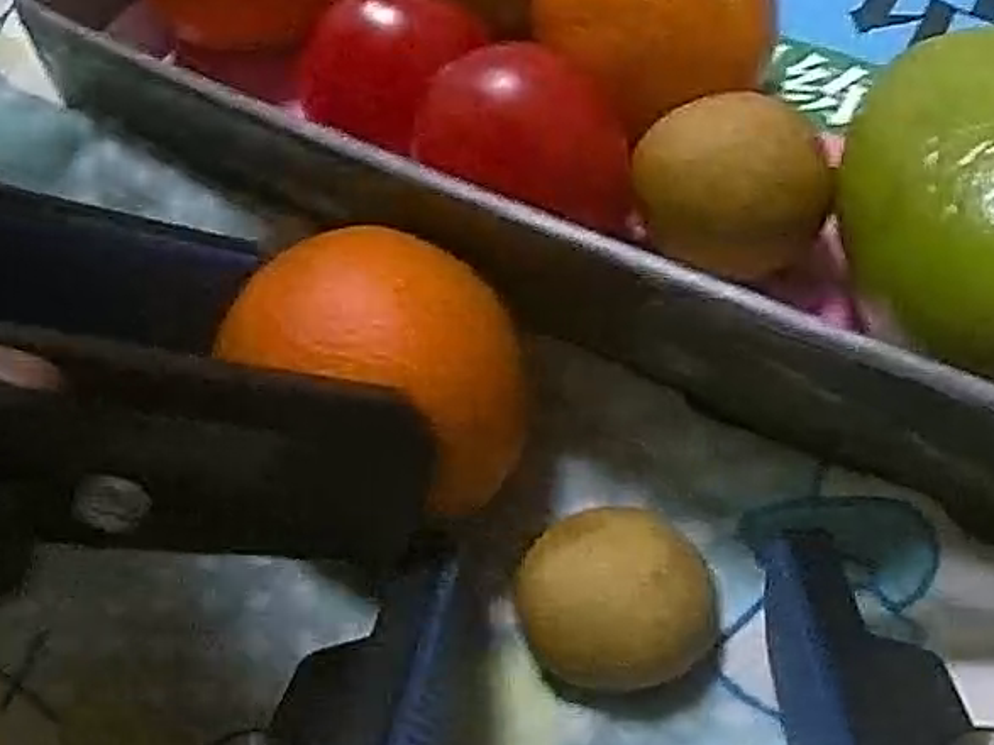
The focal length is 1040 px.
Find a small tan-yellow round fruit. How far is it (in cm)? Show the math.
Position in the image: (615, 598)
Edges: (518, 632), (714, 576)
Apparent size = √((714 − 518)² + (632 − 576)²) = 204 px
Actual size ≈ 2.3 cm
Distance = focal length × actual size / apparent size = 1040 × 2.3 / 204 = 11.7 cm
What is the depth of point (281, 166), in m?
0.134
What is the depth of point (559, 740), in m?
0.116
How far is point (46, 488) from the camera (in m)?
0.068
